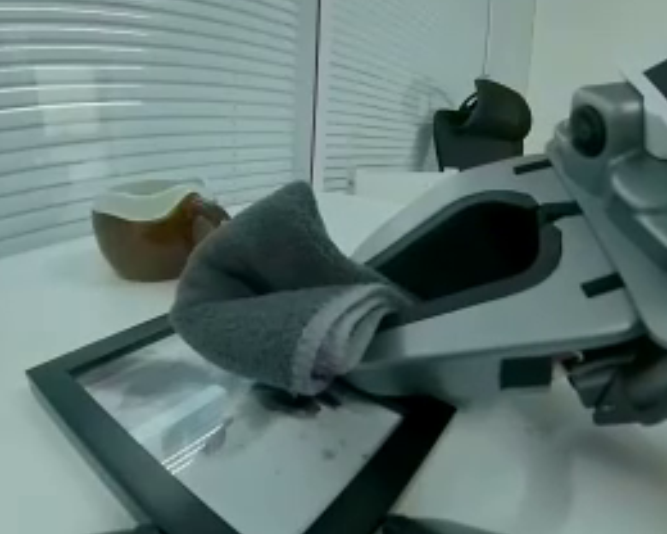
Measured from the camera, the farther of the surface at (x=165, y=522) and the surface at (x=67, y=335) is the surface at (x=67, y=335).
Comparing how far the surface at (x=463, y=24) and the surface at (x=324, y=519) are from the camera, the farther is the surface at (x=463, y=24).
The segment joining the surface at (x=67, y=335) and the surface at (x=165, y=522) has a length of 14.6 cm.
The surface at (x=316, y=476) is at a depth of 10.4 cm.
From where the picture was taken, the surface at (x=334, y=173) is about 79.4 cm away.
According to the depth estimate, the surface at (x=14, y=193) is 31.6 cm from the camera.
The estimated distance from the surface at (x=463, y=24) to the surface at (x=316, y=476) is 140.4 cm.
